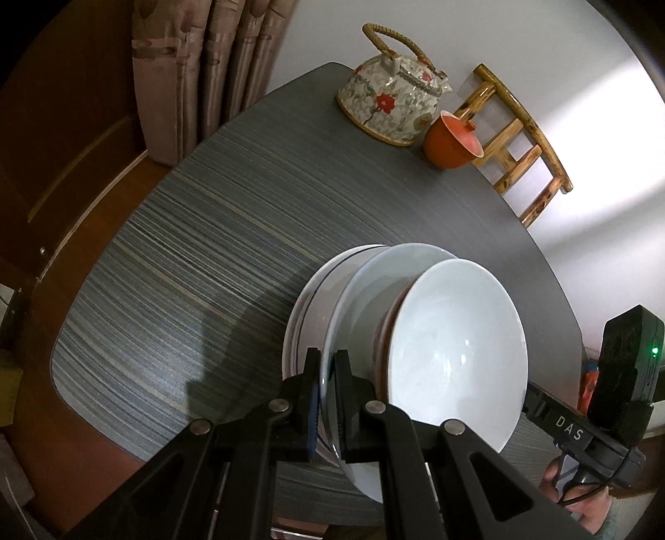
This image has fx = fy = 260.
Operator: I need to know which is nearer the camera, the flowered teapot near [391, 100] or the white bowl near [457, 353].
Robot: the white bowl
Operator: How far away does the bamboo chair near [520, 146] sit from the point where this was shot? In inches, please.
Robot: 17.5 in
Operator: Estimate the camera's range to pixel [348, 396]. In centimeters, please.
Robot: 8.4 cm
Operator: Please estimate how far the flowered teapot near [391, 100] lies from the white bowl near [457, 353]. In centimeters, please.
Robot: 28.1 cm
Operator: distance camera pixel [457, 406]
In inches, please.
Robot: 5.3 in
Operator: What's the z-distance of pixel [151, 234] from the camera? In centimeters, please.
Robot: 15.9 cm
